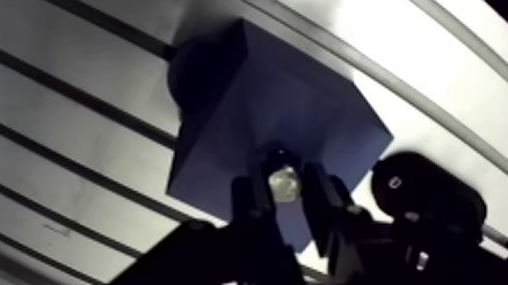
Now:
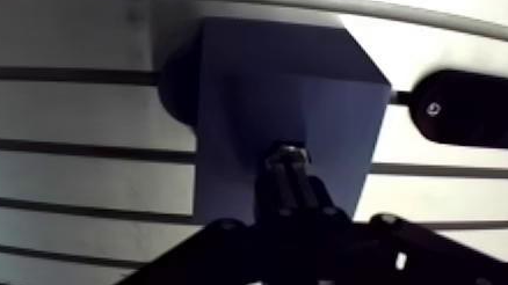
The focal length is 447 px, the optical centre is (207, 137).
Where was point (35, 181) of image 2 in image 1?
[5, 100]
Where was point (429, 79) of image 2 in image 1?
[401, 156]
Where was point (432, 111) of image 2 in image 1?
[392, 184]
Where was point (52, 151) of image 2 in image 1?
[37, 78]
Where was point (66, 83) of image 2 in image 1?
[85, 21]
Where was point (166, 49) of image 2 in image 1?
[193, 31]
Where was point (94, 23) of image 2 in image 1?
out of view
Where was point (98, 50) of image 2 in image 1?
[131, 4]
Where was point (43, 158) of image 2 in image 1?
[25, 81]
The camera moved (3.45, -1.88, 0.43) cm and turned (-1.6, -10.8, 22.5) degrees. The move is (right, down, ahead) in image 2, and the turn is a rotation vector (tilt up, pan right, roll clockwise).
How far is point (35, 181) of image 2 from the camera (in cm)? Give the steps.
Same point in image 1: (5, 100)
Lens distortion: too large to triangulate
Depth by eye: about 27.8 cm
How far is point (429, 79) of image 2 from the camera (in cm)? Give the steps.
Same point in image 1: (401, 156)
Lens distortion: too large to triangulate
Depth by eye: about 23.1 cm
